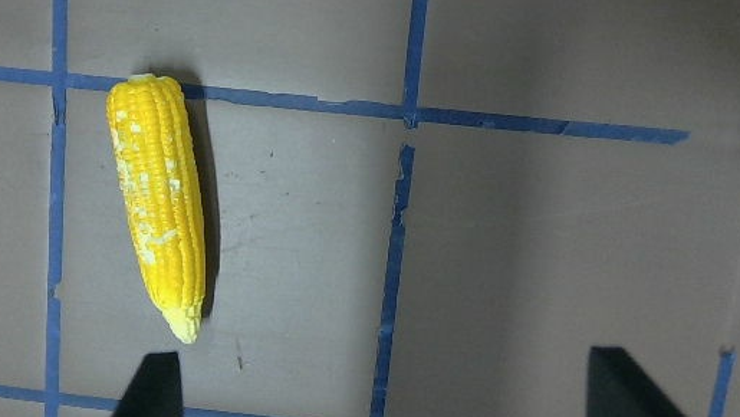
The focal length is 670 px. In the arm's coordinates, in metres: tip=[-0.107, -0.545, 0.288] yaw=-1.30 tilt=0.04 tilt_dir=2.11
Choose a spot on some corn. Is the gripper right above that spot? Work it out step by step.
Corn: at (145, 112)
Spot straight below the gripper: (364, 158)
Offset right in the image ≈ -0.131 m
Offset up in the image ≈ 0.039 m
Image right, in the arm's axes = (cos(yaw), sin(yaw)) = (cos(-1.30), sin(-1.30)) = (0.267, -0.964)
Image up, in the arm's axes = (-sin(yaw), cos(yaw)) = (0.964, 0.267)
Move = offset right * image right + offset up * image up = -0.131 * (0.267, -0.964) + 0.039 * (0.964, 0.267) = (0.003, 0.137) m
Goal = tip + move = (-0.107, -0.545) + (0.003, 0.137) = (-0.104, -0.408) m
Distance to move = sqrt(0.003^2 + 0.137^2) = 0.137 m
Lined up (within 0.02 m)? 0.137 >= 0.02, so no
